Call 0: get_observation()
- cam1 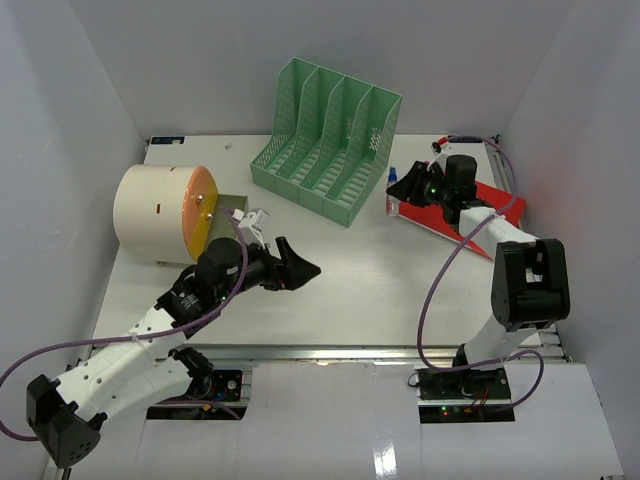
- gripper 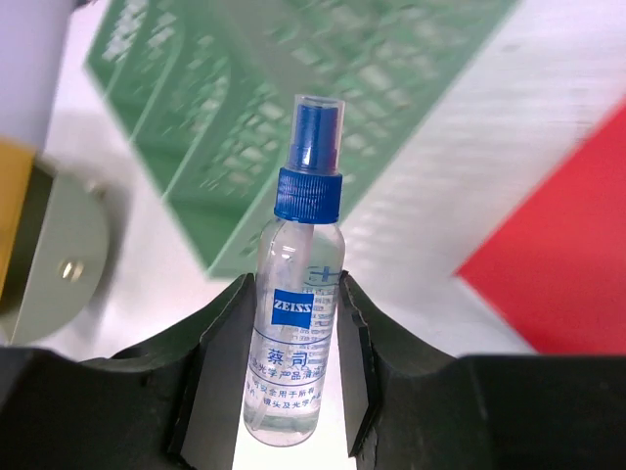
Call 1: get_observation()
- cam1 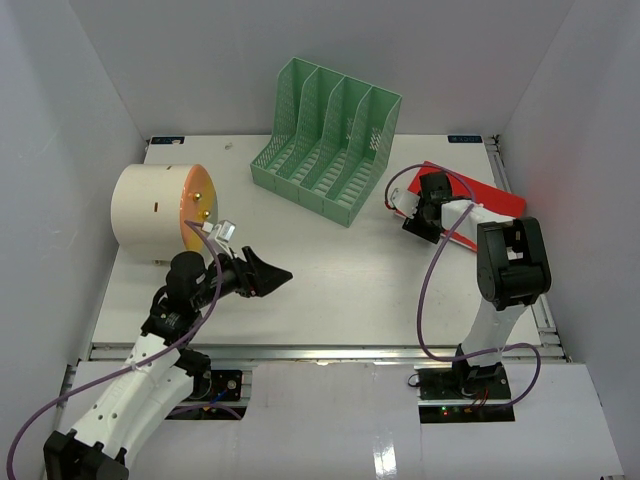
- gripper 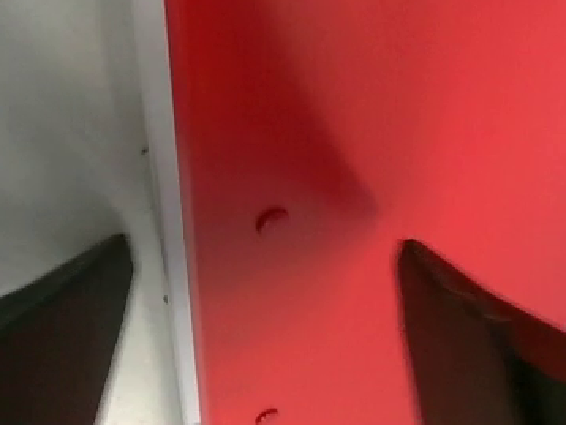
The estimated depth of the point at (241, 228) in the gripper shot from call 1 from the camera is 15 cm.
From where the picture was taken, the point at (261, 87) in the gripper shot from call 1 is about 12 cm away.
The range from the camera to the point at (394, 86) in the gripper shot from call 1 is 14 cm.
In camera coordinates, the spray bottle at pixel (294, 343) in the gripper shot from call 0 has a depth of 13 cm.
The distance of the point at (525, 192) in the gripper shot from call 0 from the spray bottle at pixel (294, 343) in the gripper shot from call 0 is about 17 cm.
